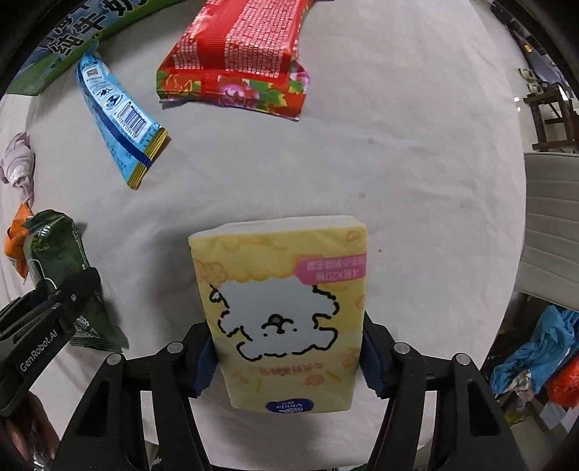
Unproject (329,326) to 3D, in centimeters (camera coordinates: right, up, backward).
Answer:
(1.7, -3.3, -8.5)

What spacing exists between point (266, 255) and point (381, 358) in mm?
59

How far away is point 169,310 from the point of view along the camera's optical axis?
0.12 meters

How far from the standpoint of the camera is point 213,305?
8.4cm

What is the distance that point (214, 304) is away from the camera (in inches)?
3.31

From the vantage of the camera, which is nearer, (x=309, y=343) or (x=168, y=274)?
(x=309, y=343)

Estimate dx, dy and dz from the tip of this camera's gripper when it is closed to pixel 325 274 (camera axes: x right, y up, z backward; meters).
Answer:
(0.013, 0.026, 0.047)

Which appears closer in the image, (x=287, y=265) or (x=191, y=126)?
(x=287, y=265)

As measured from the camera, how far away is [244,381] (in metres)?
0.09

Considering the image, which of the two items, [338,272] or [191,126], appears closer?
[338,272]

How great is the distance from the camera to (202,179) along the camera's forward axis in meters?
0.11

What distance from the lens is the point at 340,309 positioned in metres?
0.08

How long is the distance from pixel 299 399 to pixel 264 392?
0.02m

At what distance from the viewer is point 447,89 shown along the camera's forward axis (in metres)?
0.09

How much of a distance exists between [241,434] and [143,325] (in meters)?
0.12

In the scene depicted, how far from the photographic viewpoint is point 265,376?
0.09 m

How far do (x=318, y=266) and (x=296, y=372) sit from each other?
0.157ft

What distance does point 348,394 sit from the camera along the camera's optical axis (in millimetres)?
90

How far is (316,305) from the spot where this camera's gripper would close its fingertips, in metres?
0.05

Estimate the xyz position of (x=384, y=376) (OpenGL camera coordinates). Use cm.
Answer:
(3.5, -4.7, -6.4)

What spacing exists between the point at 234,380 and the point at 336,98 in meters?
0.15

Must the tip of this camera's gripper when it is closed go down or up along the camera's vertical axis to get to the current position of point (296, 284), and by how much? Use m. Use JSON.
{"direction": "up", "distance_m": 0.022}

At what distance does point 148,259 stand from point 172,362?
71 mm

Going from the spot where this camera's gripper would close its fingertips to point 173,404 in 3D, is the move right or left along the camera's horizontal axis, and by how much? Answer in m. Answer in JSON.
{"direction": "left", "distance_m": 0.035}

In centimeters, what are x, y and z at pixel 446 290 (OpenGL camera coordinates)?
(9.6, -2.7, -10.7)
